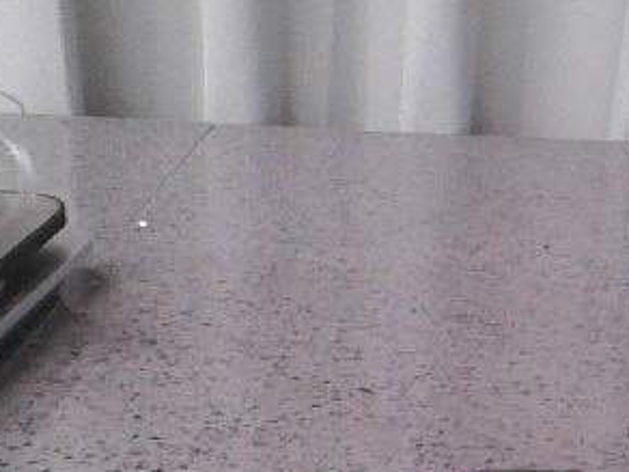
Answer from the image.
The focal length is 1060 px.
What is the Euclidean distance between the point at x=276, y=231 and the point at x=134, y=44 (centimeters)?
Estimated: 27.4 cm.

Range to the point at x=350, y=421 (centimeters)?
It's roughly 34.1 cm from the lens.

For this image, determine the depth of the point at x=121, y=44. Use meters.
It's 0.728 m away.

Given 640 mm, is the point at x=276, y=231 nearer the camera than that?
Yes.

